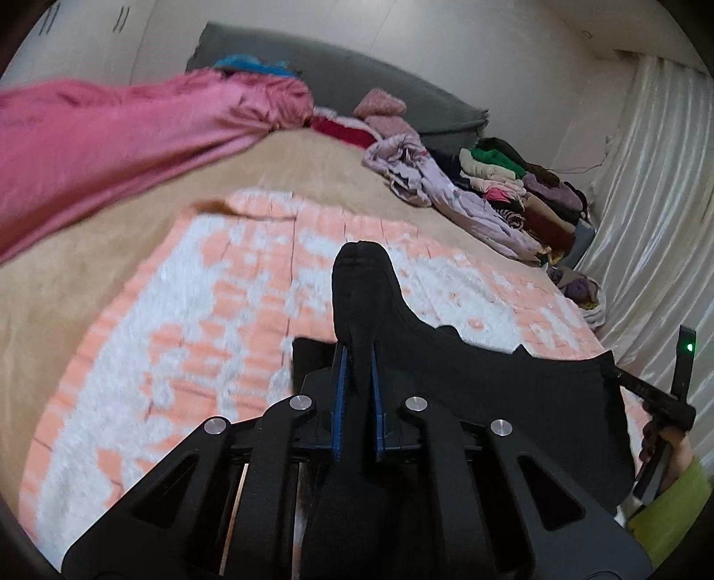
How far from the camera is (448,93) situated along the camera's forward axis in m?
1.588

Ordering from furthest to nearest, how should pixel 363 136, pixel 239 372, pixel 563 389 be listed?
pixel 363 136
pixel 563 389
pixel 239 372

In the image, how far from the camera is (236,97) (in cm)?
55.6

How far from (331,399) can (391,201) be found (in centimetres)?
64.4

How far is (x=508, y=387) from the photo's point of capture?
0.223m

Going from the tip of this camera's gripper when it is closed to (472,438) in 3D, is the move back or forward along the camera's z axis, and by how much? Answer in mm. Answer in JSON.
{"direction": "back", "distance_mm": 66}

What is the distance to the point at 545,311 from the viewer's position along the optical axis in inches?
20.24

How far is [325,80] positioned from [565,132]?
2.275 m

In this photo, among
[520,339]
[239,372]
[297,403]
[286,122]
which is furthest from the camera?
[286,122]

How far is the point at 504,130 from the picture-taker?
177.5 centimetres

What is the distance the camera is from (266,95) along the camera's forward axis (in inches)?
32.73

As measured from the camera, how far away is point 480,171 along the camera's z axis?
1.516 meters

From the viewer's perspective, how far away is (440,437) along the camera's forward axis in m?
0.061

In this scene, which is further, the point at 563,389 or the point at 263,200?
the point at 263,200

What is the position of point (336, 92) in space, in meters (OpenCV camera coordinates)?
(-0.130, -1.227, 1.446)

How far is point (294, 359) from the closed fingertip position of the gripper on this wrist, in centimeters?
5.4

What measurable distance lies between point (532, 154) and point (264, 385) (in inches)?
105.51

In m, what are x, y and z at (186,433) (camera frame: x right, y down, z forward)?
(-0.101, 0.089, 0.122)

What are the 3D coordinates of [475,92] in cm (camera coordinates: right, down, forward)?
(93.2, -150.0, 161.4)

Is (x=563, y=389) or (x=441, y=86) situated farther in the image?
(x=441, y=86)

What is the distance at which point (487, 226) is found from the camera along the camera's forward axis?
740 millimetres

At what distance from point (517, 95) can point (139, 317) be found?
2.658m

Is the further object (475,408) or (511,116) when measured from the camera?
(511,116)

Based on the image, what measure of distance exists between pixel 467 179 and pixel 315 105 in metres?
1.076

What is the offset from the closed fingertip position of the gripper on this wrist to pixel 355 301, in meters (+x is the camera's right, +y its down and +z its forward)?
(0.000, -0.026, 0.001)

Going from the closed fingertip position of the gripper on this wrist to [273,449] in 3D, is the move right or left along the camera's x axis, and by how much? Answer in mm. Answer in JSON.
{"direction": "left", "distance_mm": 20}

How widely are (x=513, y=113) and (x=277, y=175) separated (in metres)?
2.236
